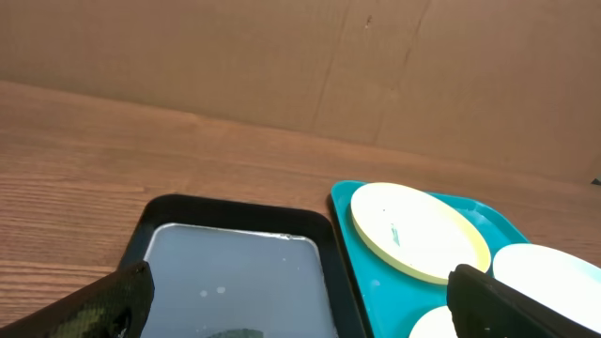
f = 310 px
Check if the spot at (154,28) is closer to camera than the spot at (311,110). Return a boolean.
true

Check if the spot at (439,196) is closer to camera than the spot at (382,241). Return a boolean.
false

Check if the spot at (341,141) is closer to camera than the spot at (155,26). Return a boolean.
false

